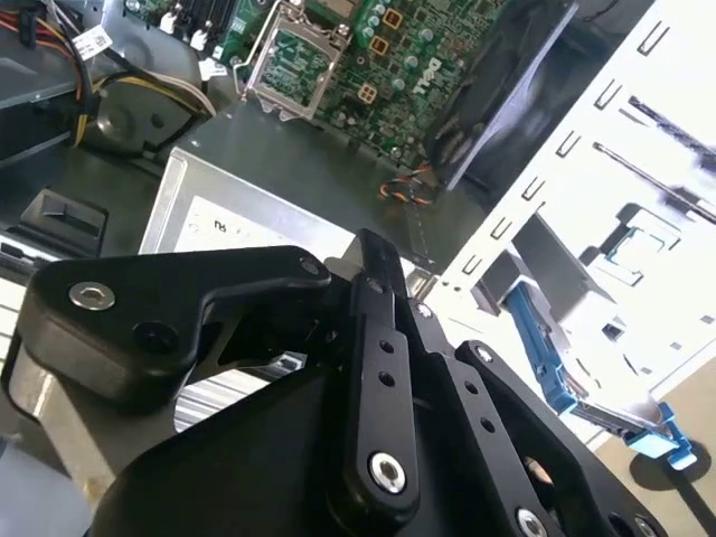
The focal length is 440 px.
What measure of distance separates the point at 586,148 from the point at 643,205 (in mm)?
239

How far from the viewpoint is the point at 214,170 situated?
20.4 cm

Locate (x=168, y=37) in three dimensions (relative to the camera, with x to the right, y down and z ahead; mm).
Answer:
(-134, -163, 311)

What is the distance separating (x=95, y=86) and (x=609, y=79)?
0.311 m

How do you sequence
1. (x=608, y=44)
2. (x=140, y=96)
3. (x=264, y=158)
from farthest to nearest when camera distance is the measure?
(x=140, y=96)
(x=264, y=158)
(x=608, y=44)

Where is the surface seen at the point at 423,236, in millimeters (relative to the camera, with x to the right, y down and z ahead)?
(39, -18, 260)

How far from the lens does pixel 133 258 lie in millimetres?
84

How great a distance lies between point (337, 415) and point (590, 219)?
369mm

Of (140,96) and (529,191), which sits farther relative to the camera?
(140,96)

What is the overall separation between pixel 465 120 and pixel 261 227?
12.1 cm

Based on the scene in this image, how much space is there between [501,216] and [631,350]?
368mm

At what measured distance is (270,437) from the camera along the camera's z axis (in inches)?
2.65

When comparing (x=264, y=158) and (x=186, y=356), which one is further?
(x=264, y=158)

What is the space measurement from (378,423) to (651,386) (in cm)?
54.7

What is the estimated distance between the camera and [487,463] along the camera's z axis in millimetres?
71

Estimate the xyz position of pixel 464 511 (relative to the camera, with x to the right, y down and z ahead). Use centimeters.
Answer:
(1.7, 3.9, 6.9)

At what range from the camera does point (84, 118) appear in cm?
30.0

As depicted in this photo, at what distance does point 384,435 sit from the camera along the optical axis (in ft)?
0.223

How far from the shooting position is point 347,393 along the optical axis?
76 millimetres

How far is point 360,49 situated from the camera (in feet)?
0.999

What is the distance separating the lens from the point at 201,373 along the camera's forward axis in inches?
3.64

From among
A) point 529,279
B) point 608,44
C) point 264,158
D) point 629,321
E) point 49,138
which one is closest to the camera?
point 608,44
